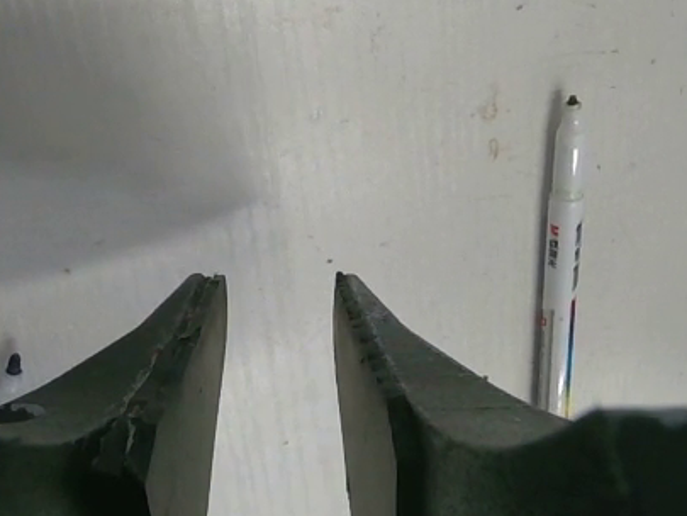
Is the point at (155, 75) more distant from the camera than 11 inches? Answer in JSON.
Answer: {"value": false}
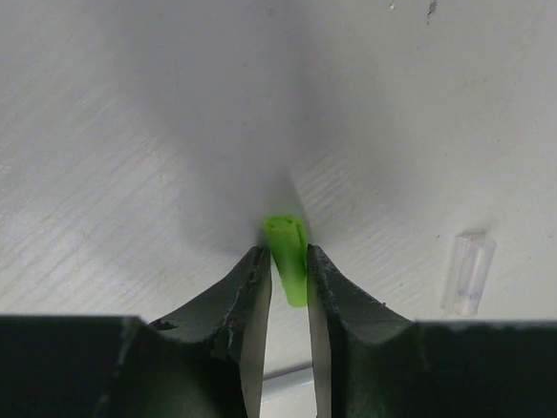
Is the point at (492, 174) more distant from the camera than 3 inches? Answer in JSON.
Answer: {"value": true}
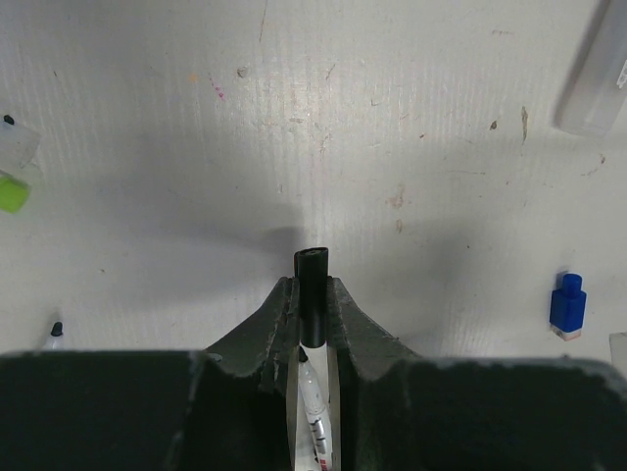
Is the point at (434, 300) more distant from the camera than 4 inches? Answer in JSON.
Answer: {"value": true}
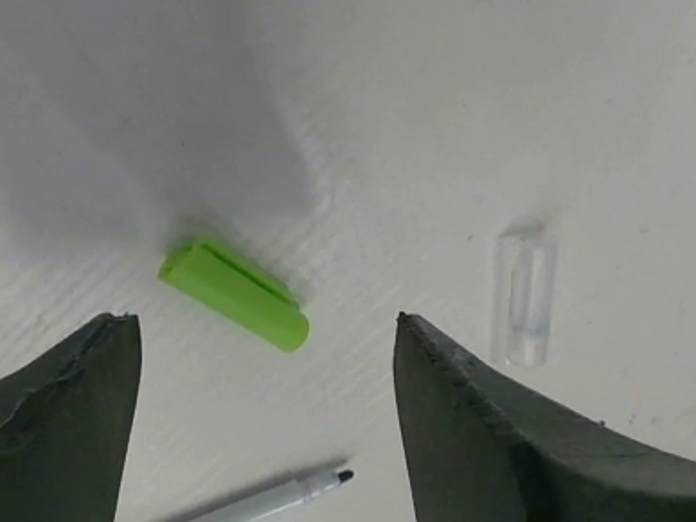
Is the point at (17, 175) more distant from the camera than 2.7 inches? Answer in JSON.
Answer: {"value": true}
